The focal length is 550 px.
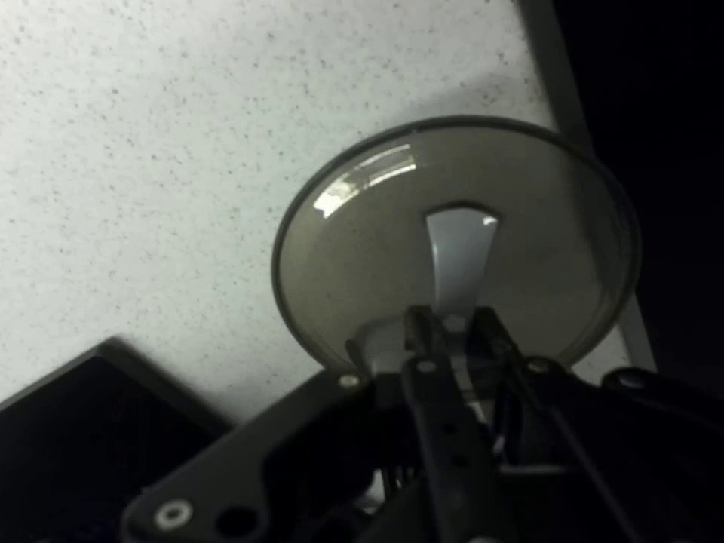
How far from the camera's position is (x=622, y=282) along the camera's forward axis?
0.171 metres

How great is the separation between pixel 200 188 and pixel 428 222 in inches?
4.82

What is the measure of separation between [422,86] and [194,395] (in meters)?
0.230

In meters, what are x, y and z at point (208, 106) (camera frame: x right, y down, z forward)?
(-0.060, -0.064, 0.213)

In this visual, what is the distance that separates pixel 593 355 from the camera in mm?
293

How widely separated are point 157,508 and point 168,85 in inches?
6.65

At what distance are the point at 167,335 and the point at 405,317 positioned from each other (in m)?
0.177

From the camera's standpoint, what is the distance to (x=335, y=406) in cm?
11.1

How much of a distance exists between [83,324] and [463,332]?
22.0 cm

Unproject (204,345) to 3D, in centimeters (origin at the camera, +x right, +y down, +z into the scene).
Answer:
(-8.8, 4.1, 30.5)

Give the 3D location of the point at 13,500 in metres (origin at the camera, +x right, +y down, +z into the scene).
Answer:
(-0.248, 0.163, 0.387)

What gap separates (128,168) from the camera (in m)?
0.231

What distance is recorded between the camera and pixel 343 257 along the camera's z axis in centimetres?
16.8

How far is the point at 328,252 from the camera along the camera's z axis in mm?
168

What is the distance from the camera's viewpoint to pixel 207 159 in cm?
22.8

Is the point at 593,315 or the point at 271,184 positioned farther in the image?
the point at 271,184

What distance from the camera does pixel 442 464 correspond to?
3.48 inches

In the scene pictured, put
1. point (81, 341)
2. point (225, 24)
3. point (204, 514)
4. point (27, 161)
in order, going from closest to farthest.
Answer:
point (204, 514) < point (225, 24) < point (27, 161) < point (81, 341)

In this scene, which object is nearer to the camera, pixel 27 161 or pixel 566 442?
pixel 566 442

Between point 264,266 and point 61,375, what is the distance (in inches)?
5.56

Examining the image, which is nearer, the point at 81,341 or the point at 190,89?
the point at 190,89

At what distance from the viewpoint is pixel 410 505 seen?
3.46 inches

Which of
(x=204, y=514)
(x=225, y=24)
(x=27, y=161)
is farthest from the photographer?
(x=27, y=161)
